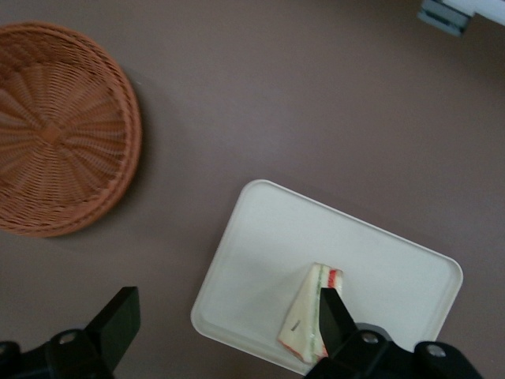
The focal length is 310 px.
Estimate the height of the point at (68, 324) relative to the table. 0.0 cm
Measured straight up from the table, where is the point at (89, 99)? 1.8 cm
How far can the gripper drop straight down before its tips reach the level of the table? 31.9 cm
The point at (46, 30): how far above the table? 6.1 cm
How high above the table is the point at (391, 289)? 0.0 cm
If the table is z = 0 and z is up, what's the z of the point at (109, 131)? 1.8 cm
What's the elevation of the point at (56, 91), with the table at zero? 1.6 cm
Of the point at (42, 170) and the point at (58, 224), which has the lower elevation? the point at (42, 170)
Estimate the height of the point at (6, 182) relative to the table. 1.6 cm
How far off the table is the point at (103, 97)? 1.7 cm
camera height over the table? 47.9 cm
